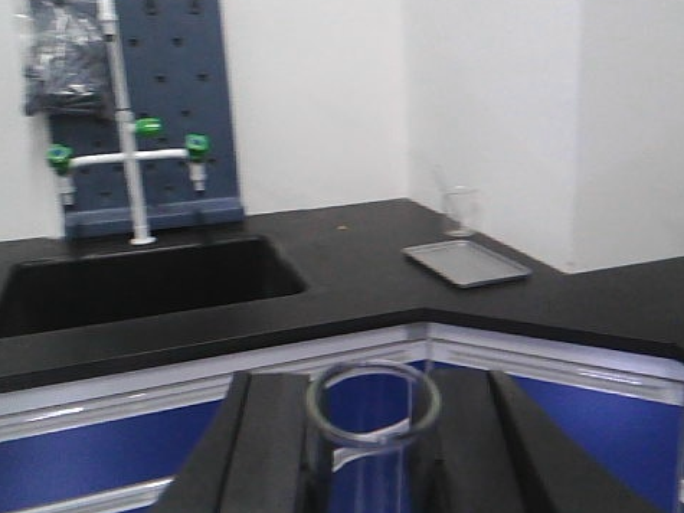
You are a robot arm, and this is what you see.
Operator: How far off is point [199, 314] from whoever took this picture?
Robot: 1128 mm.
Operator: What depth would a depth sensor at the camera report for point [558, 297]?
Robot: 1126 mm.
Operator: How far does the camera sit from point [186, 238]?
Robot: 1566 mm.
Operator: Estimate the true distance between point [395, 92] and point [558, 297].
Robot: 857 mm.
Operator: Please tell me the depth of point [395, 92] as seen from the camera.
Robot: 1802 mm.
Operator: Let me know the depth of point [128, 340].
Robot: 1048 mm.
